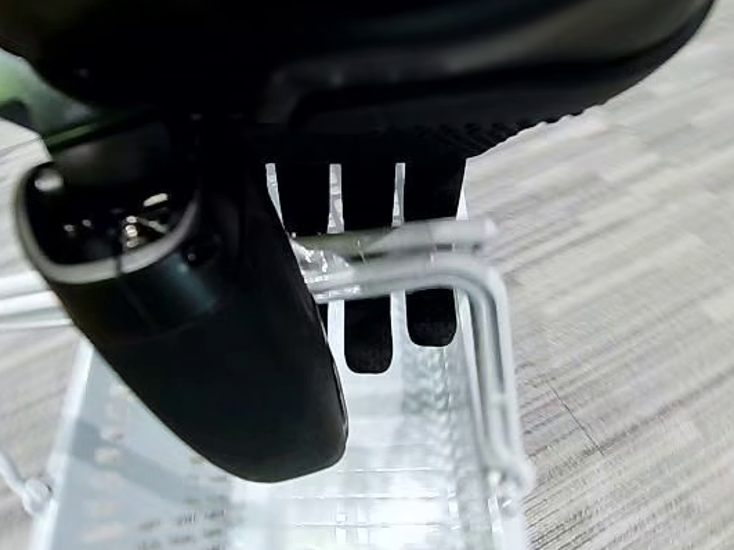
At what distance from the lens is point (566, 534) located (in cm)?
54.7

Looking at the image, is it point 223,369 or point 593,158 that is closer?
point 223,369

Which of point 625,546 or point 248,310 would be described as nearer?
point 248,310

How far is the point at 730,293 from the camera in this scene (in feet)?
2.395

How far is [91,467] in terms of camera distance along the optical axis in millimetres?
215

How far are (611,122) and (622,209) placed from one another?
0.820 ft

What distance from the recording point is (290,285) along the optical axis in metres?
0.070

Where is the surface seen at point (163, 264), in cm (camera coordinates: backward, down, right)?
(-5.4, -0.1, -2.7)

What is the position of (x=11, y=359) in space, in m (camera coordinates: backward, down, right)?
(-0.688, 0.150, -0.629)

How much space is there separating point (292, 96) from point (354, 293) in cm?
5.0

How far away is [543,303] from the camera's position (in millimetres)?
726

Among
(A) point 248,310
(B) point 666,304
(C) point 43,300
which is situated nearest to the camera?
(A) point 248,310

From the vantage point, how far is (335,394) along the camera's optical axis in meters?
0.087

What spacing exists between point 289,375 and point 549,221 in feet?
2.747

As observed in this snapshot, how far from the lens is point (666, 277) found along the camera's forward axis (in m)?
0.749

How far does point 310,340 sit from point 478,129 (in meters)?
0.045

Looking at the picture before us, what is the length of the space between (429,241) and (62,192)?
2.75 inches

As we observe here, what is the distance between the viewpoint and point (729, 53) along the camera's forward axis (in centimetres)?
108.3

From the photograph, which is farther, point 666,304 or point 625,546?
point 666,304

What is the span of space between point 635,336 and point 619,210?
0.873 ft

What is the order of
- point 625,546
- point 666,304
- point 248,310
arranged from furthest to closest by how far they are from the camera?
point 666,304 > point 625,546 > point 248,310

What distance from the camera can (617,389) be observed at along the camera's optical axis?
0.645 metres

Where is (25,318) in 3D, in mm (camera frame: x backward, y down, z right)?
(-159, 18, -139)
